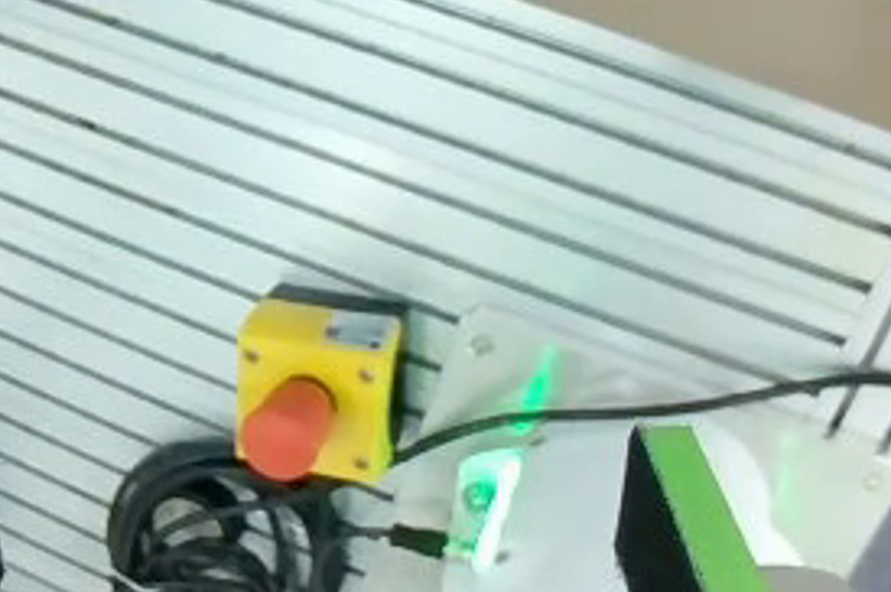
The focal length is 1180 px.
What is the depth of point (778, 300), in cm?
52.2
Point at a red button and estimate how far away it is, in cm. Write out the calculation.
Pixel: (284, 430)
Opposite edges: (264, 472), (314, 380)
Size in pixels = √((314 - 264)² + (472 - 380)²) = 105 px
Real size ≈ 4.9 cm
Depth = focal length · real size / size in pixels = 1180 · 4.9 / 105 = 55.1 cm
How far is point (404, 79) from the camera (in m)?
0.552
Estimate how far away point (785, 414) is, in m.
0.531
